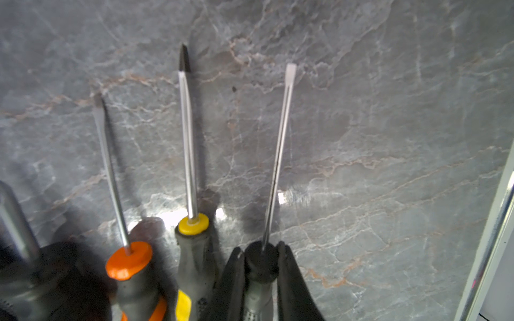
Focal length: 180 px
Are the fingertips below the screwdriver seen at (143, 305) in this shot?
No.
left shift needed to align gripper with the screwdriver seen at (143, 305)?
Yes.
